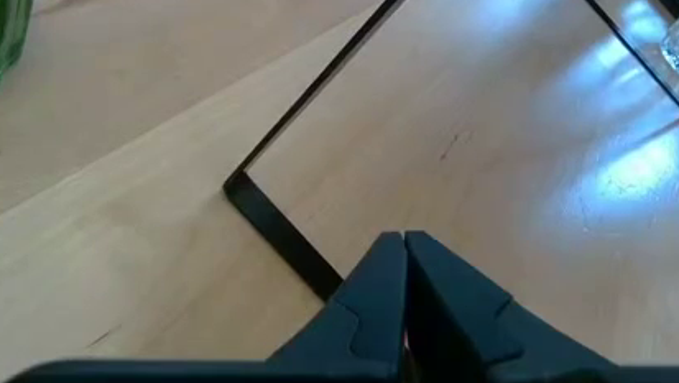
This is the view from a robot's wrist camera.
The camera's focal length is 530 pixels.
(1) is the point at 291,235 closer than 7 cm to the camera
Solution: No
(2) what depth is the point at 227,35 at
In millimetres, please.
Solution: Around 197 mm
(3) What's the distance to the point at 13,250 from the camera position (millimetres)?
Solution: Around 129 mm
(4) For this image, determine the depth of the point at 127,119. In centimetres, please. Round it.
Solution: Around 16 cm
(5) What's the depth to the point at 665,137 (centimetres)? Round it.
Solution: Around 39 cm
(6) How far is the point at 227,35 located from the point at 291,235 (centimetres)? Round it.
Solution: Around 8 cm
